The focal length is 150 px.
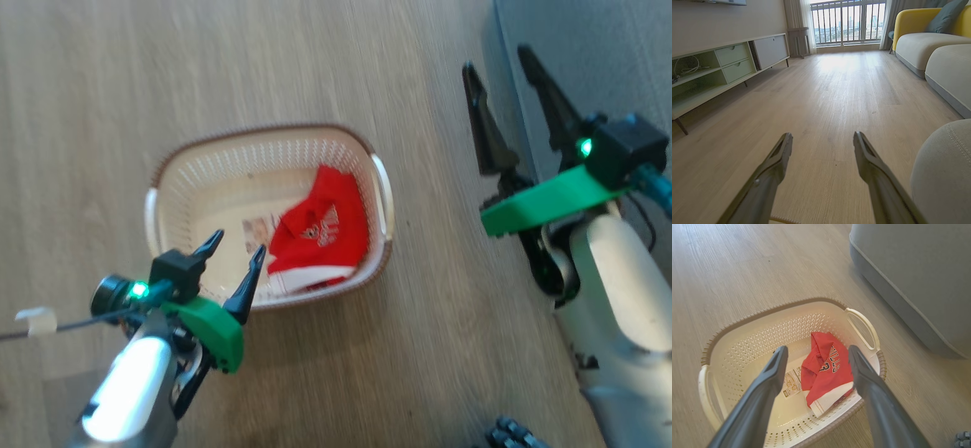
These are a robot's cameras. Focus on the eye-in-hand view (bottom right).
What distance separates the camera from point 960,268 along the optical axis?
0.319 meters

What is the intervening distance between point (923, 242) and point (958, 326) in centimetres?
22.5

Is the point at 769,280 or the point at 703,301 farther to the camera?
the point at 769,280

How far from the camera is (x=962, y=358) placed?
421mm

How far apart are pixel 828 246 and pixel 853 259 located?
0.652 feet

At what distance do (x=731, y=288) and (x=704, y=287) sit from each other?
0.259 feet

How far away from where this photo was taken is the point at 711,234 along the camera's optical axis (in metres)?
0.584

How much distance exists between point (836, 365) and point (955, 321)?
1.048 ft

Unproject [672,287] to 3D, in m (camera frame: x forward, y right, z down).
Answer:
(0.451, -0.460, -0.151)

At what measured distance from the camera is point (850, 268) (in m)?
0.656

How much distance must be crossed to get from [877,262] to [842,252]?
0.274 metres

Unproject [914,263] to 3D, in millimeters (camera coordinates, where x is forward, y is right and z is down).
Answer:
(393, 246, -193)

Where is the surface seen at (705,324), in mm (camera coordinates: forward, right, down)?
(423, -327, -34)

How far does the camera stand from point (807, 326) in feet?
1.316

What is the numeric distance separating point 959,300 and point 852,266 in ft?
1.437

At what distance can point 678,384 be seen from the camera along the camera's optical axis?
34.7 centimetres

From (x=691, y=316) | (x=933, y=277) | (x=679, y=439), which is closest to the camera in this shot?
(x=679, y=439)

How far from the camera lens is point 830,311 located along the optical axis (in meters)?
0.366

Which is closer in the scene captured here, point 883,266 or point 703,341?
point 703,341

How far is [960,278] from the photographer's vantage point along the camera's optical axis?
1.067ft

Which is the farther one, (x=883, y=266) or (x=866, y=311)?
(x=866, y=311)

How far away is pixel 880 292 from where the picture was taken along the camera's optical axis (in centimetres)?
54.8

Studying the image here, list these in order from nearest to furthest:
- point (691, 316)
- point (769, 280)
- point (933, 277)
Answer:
1. point (933, 277)
2. point (691, 316)
3. point (769, 280)
